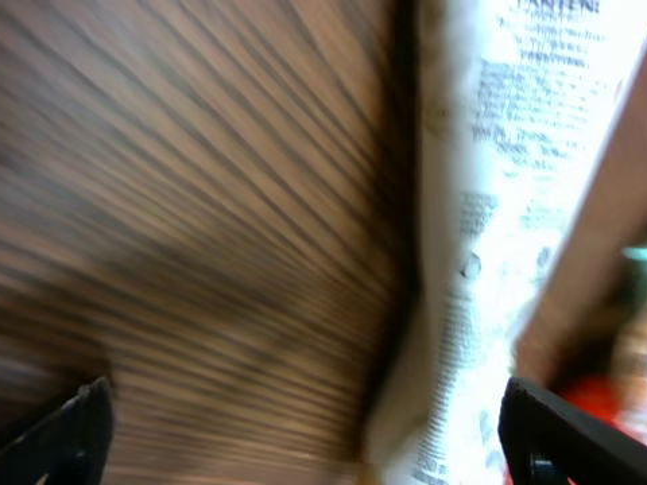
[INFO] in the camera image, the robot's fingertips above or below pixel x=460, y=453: above
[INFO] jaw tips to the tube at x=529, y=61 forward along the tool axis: 0.041 m
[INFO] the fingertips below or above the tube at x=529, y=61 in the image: below
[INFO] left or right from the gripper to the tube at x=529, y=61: right
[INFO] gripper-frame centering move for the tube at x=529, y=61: 0.054 m right, 0.067 m up
